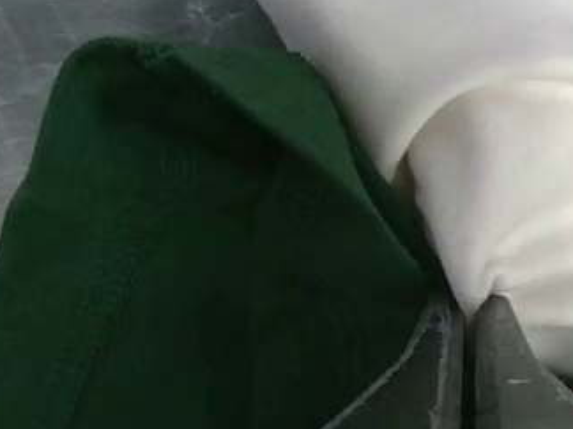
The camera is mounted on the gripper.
(1) Check which of the spot at pixel (303, 136) and the spot at pixel (11, 375) is farther from the camera.
Solution: the spot at pixel (11, 375)
(2) Depth to the spot at pixel (414, 353), please. A rough figure will do.
Solution: about 4in
(3) How far into the scene is the spot at pixel (462, 320), counting from the camera? A rough figure will do.
Solution: about 5in
(4) Find the distance between the spot at pixel (464, 316) and the camera. A rough figure will do.
Solution: about 5in
(5) How far is the spot at pixel (303, 136) located from the spot at pixel (181, 288)? A rough figure will do.
Solution: about 2in
